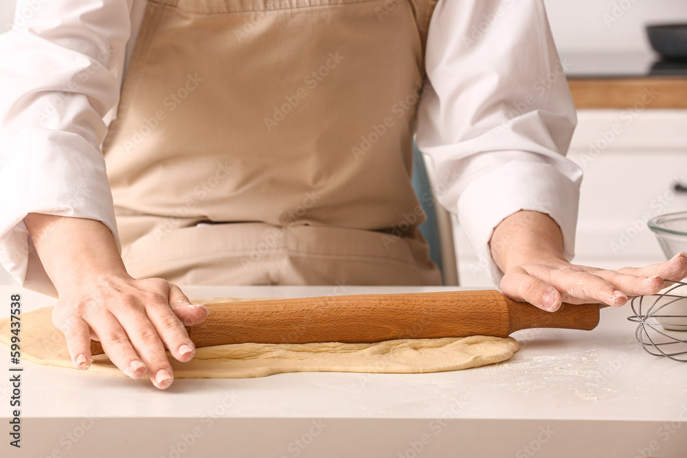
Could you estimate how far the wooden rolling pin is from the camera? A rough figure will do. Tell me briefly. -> From the viewpoint of this photo, the wooden rolling pin is 0.73 meters away.
